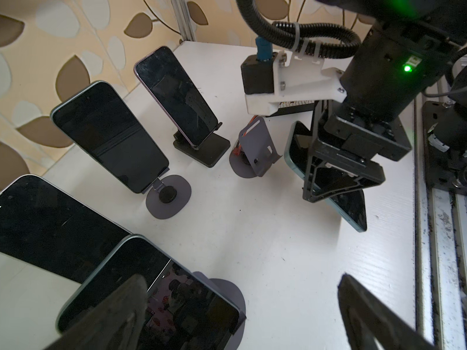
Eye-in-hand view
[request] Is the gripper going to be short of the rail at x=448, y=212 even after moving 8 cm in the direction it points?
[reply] yes
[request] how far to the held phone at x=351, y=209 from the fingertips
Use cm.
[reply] 18.9 cm from the fingertips.
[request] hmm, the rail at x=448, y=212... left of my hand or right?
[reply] I'd say right.
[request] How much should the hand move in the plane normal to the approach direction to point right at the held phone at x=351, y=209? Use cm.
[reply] Go 13.0 cm right and 5.1 cm down.
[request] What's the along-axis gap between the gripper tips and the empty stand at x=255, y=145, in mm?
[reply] Something like 249 mm.
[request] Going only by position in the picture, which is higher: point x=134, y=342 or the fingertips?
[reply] In the picture, the fingertips appear higher than point x=134, y=342.
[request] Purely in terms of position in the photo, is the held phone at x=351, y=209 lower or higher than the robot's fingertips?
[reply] In the photo, the held phone at x=351, y=209 appears higher than the robot's fingertips.
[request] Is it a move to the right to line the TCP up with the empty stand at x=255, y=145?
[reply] yes
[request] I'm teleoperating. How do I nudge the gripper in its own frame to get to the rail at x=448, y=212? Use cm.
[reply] Move 30.7 cm right, 9.0 cm down and 17.1 cm forward.
